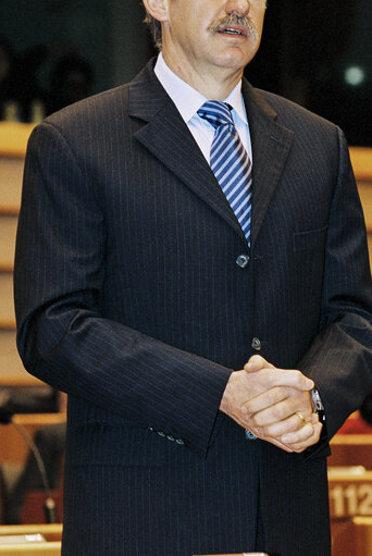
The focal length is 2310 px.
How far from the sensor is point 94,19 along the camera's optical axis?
12.5 m

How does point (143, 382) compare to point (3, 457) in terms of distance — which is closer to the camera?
point (143, 382)

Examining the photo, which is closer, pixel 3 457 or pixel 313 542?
pixel 313 542

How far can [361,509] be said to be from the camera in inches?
270

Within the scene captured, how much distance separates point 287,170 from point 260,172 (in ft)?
0.29

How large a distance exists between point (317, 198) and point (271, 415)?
2.15 ft

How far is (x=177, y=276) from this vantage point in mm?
3739

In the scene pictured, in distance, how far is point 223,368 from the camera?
3.57 meters

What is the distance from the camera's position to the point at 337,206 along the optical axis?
4.12 m

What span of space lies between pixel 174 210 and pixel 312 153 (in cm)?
44

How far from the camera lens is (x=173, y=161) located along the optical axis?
12.6 ft

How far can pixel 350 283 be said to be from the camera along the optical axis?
4027 mm

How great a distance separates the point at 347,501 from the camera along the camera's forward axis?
6.87m

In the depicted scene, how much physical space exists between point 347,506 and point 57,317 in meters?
3.40

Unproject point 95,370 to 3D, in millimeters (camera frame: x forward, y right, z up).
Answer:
(3509, -138, -140)

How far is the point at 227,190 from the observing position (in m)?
3.92

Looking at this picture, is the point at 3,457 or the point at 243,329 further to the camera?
the point at 3,457

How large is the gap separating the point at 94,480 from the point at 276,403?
0.35 metres

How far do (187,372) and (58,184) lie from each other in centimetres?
46

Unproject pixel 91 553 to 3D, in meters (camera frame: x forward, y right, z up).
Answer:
(3.61, -0.15, -0.43)

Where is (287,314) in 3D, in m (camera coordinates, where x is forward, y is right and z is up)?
(3.84, 0.17, -0.06)
